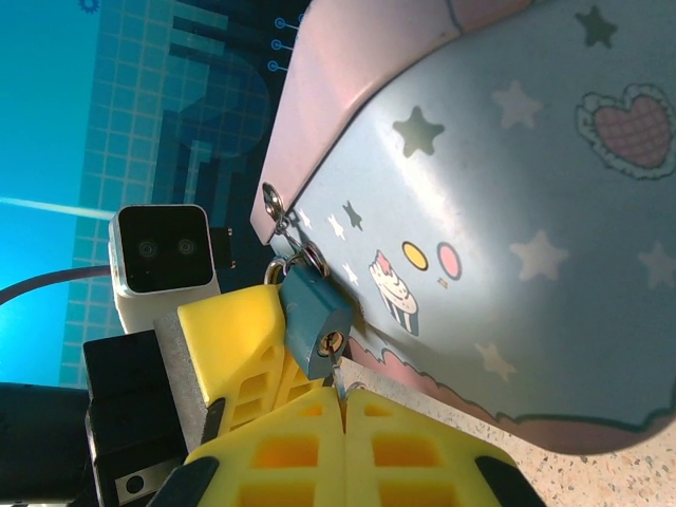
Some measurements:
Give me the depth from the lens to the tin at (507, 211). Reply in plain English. Estimated at 5 centimetres.
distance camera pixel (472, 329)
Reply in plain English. About 7 centimetres from the camera.
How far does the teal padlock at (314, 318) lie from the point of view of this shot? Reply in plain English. Close to 11 centimetres.
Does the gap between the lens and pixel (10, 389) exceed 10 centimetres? Yes.
